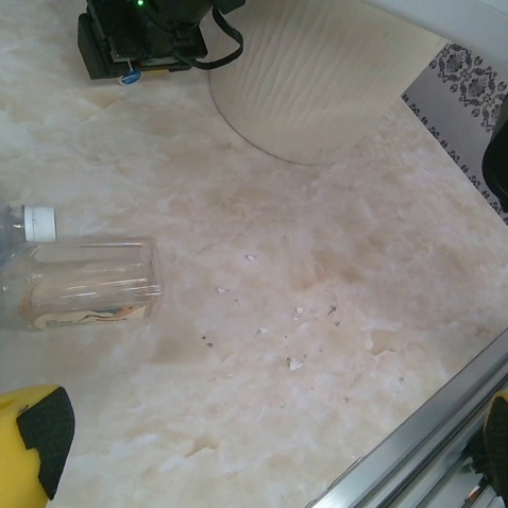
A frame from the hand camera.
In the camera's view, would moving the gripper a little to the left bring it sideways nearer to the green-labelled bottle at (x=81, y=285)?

Yes.

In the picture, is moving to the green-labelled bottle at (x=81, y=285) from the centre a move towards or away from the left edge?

Towards.

